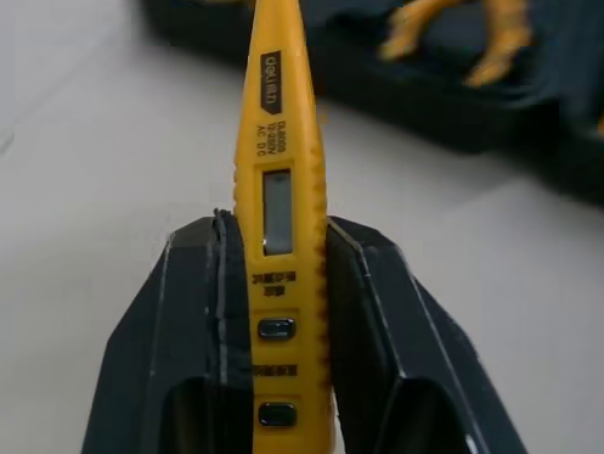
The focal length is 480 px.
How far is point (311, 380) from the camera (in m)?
0.078
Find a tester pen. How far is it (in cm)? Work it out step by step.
Position in the image: (278, 212)
Edges: (237, 219), (325, 215)
Apparent size = √((325 − 237)² + (219 − 215)²) = 88 px
Real size ≈ 1.6 cm
Distance = focal length × real size ÷ apparent size = 480 × 1.6 ÷ 88 = 8.7 cm
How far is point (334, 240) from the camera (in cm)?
8.0
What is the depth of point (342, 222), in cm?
8.6
